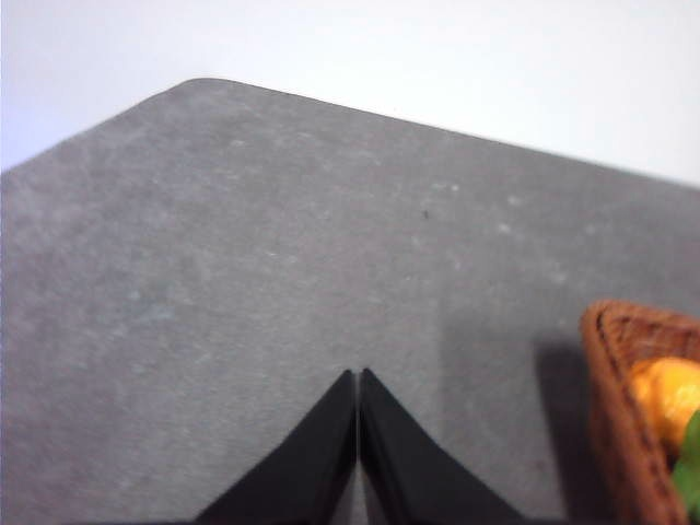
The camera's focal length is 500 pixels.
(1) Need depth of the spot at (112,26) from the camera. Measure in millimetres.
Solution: ~715 millimeters
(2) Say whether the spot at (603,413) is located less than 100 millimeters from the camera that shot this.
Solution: no
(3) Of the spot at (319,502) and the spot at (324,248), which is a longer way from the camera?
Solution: the spot at (324,248)
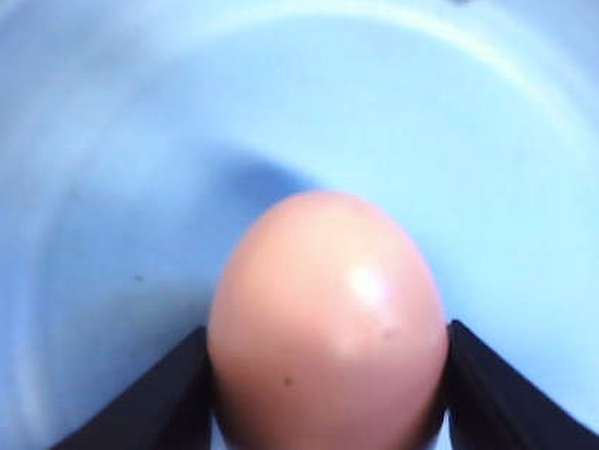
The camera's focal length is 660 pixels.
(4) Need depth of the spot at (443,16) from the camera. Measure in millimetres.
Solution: ~177 millimeters
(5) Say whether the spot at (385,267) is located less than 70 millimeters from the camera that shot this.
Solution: no
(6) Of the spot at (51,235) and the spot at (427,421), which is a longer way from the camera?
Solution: the spot at (51,235)
